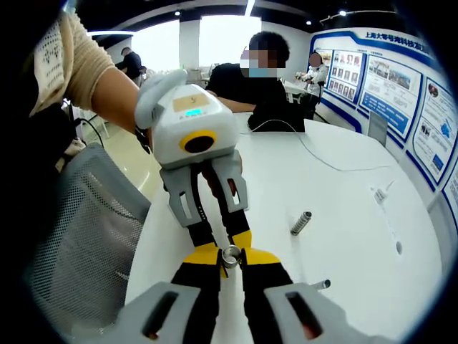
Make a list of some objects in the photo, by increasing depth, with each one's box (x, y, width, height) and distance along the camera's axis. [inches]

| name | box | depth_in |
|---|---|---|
| black bag | [248, 100, 57, 33] | 19.0 |
| blue face mask | [248, 68, 21, 9] | 23.2 |

